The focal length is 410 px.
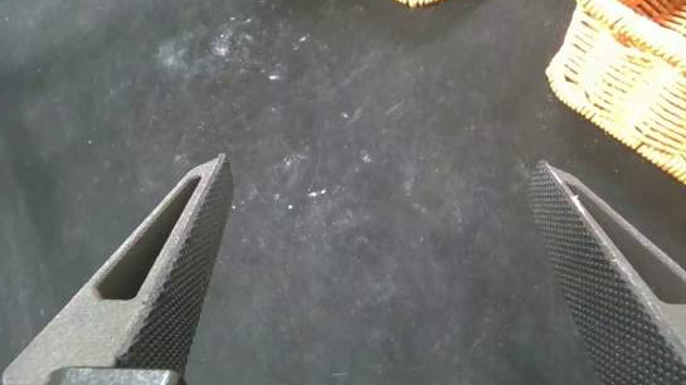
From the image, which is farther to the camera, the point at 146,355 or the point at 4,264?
the point at 4,264

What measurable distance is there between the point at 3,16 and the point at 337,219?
16.63 inches

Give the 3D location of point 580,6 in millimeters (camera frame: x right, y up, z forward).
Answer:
(115, 90, 194)

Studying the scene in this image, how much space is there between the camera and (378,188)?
24.0 cm

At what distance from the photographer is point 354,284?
221 millimetres

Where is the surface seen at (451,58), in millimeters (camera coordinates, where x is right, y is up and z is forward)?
(71, 87, 265)

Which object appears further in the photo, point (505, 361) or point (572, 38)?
point (572, 38)

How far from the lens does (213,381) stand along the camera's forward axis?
0.716ft

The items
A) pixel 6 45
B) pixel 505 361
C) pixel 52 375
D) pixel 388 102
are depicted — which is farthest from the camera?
pixel 6 45

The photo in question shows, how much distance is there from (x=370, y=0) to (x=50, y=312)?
0.993 ft

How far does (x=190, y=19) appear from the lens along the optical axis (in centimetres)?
34.3

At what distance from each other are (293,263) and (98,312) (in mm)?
160

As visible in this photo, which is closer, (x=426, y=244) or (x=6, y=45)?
(x=426, y=244)

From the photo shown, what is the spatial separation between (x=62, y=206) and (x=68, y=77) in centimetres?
12.7

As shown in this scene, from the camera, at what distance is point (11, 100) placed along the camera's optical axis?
0.35 m

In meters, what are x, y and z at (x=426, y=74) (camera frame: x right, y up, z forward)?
(0.054, 0.076, 0.265)

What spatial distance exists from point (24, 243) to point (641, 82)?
1.257 feet

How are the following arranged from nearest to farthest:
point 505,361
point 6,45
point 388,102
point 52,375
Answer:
point 52,375
point 505,361
point 388,102
point 6,45

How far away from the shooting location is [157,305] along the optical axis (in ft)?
0.26

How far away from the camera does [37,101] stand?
0.35 metres

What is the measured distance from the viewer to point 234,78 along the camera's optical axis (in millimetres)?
304

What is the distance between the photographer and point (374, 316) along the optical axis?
8.34 inches

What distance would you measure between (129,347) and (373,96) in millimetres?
225
